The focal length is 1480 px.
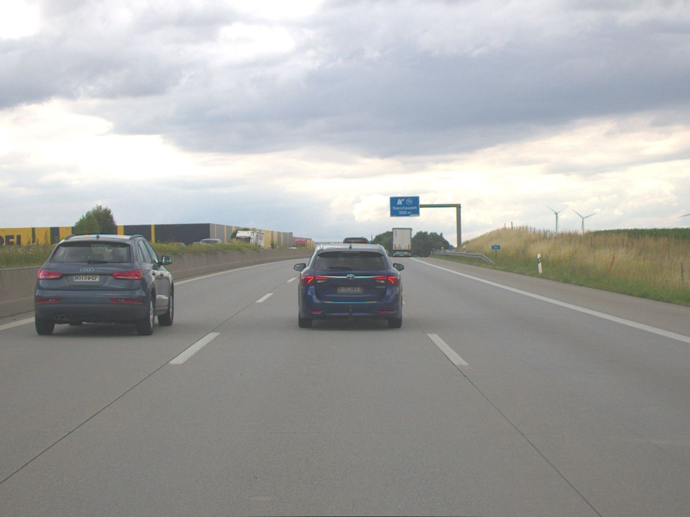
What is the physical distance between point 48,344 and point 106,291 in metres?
1.11

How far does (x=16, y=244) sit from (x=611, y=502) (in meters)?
30.0

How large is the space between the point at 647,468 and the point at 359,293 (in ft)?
43.6

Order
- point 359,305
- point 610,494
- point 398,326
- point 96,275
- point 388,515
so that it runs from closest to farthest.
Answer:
point 388,515, point 610,494, point 96,275, point 359,305, point 398,326

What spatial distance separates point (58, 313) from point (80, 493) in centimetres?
1169

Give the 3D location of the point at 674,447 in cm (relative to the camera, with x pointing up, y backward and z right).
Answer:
(-138, -1084, 242)

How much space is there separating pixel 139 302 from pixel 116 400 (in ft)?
22.5

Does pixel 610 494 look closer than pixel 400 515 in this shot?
No

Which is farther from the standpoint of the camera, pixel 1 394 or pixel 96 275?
pixel 96 275

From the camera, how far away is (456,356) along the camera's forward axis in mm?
19222

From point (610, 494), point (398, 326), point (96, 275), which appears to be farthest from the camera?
point (398, 326)

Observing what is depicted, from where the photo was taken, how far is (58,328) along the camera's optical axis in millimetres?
20942

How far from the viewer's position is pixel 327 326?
25327 millimetres

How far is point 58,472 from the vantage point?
954 cm

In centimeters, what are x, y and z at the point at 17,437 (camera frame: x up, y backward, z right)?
(-134, -1114, -247)

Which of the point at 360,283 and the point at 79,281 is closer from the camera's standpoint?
the point at 79,281

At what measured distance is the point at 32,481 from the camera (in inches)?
362

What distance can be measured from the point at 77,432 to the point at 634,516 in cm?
498

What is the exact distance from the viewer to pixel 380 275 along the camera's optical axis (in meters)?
22.9

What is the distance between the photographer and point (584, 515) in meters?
8.27

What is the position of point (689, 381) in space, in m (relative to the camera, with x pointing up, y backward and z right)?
(-1.32, -15.94, 3.72)

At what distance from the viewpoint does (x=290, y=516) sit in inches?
319

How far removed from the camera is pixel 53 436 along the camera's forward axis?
11283mm
